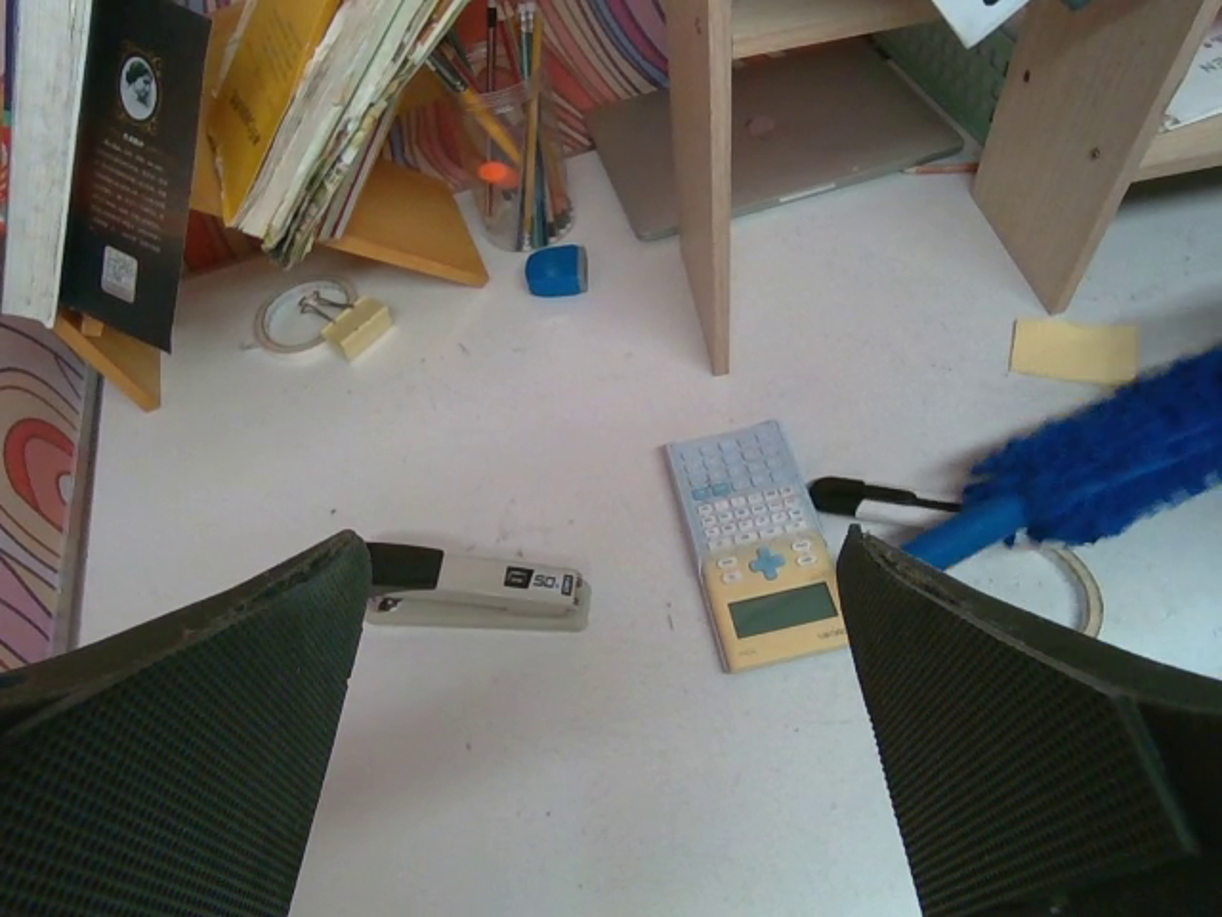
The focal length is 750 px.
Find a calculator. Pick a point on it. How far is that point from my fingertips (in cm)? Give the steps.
Where the fingertips would meet: at (602, 548), depth ≈ 14.9 cm
Calculator: at (766, 568), depth ≈ 45.1 cm
Forward = object depth - fingertip depth = 45.1 - 14.9 = 30.2 cm
Right of the fingertips ≈ 9.5 cm
Down from the fingertips ≈ 4.9 cm
Straight-line distance = sqrt(forward^2 + right^2 + down^2) = sqrt(30.2^2 + 9.5^2 + 4.9^2) = 32.0 cm
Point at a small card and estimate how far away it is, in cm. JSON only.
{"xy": [1054, 348], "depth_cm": 52.9}
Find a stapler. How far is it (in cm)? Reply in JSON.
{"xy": [430, 587], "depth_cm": 43.6}
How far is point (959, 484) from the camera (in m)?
0.483
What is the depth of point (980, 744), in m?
0.094
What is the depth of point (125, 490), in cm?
57.6
